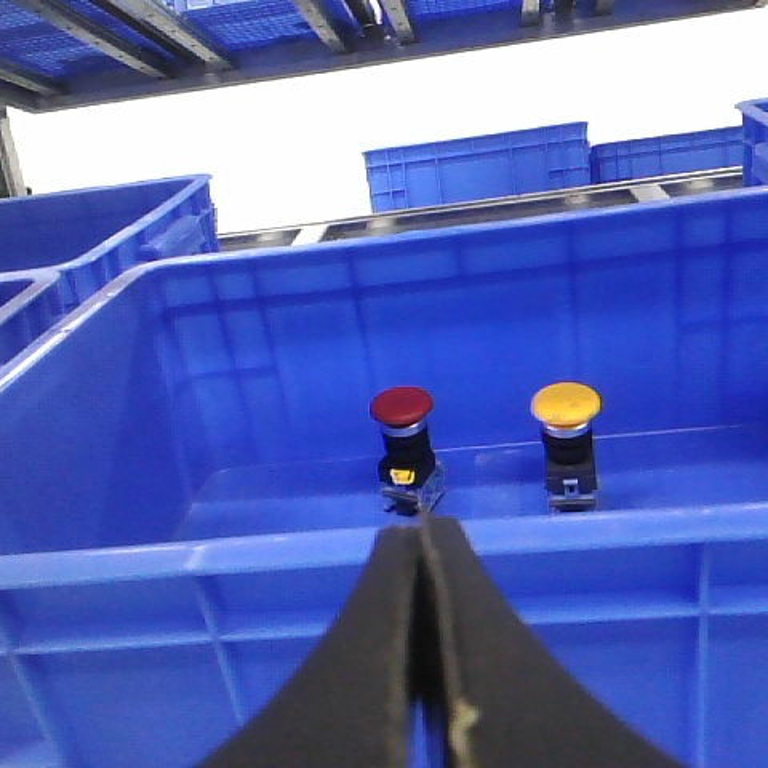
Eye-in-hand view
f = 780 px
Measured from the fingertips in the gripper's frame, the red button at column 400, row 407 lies 0.5 centimeters left, 11.5 centimeters down and 32.9 centimeters forward.
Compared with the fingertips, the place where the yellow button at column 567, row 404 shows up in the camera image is higher.
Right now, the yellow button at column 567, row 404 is 33.0 centimeters from the gripper tips.
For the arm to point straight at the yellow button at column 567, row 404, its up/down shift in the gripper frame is 10.1 centimeters down.
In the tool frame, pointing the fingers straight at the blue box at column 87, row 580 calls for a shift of 9.0 centimeters left and 6.0 centimeters down.
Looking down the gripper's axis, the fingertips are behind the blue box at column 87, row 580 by 8.6 centimeters.
